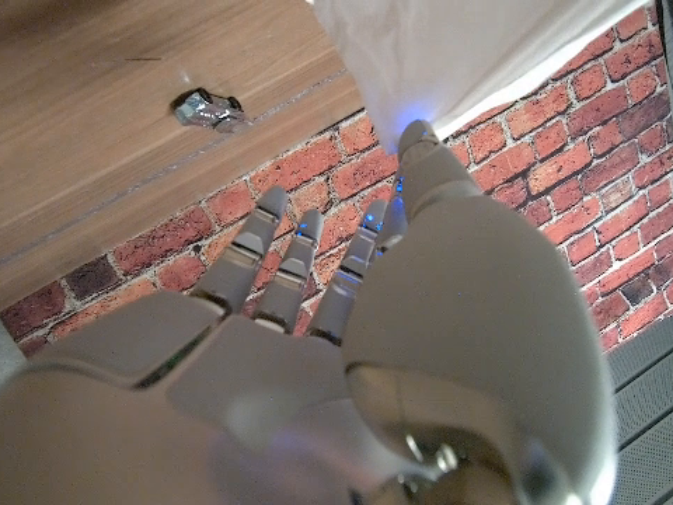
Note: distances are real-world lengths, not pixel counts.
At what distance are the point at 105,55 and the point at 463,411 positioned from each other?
0.218 metres

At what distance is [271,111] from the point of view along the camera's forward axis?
38.0 centimetres

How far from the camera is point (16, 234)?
31.5cm

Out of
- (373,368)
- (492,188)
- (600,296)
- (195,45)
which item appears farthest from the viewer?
(600,296)

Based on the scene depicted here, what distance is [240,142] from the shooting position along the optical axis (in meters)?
0.422

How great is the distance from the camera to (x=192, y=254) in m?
0.639

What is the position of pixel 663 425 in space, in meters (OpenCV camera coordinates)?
(1.311, 0.641, 1.180)

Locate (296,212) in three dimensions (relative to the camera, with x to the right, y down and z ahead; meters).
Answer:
(-0.082, -0.077, 0.659)

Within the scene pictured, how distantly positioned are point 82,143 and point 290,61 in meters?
0.174

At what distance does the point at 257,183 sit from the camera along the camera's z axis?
0.641 m

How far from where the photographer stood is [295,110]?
42.6 cm

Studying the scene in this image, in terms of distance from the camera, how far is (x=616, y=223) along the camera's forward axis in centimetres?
80.4

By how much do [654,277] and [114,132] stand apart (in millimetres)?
1231

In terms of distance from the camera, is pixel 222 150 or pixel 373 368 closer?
pixel 373 368

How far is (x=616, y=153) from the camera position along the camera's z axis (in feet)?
2.551

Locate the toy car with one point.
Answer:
[208, 108]

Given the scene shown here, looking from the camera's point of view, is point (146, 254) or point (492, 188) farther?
point (492, 188)

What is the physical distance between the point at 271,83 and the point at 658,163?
104.6cm
